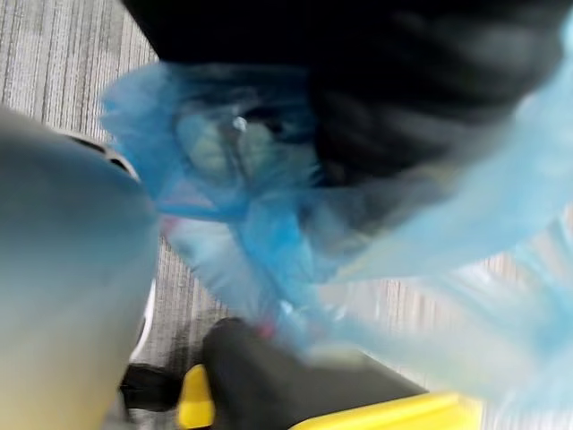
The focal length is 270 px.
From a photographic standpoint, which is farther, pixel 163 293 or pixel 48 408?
pixel 163 293

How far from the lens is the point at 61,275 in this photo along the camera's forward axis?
0.12m

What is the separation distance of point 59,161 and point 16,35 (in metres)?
0.52

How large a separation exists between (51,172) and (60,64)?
50.2cm

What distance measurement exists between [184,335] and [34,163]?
0.52 m

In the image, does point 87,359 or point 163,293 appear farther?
point 163,293

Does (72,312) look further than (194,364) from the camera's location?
No

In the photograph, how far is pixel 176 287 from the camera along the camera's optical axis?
0.55 m

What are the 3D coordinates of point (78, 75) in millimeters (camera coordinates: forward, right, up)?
(475, -381, 259)

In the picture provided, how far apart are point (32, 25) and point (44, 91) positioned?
111mm

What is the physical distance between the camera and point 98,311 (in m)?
0.14

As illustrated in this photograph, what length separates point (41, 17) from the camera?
0.45 meters

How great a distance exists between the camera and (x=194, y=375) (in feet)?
1.75

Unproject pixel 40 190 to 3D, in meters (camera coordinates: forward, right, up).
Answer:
(0.123, -0.116, 0.015)

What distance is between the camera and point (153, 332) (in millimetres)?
530

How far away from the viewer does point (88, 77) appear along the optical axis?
1.580 feet

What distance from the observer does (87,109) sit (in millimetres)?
483

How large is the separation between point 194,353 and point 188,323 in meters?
0.07

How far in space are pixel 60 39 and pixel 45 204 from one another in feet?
1.78

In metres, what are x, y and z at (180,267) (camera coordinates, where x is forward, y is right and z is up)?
(0.553, -0.234, -0.090)

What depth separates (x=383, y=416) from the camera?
0.27m
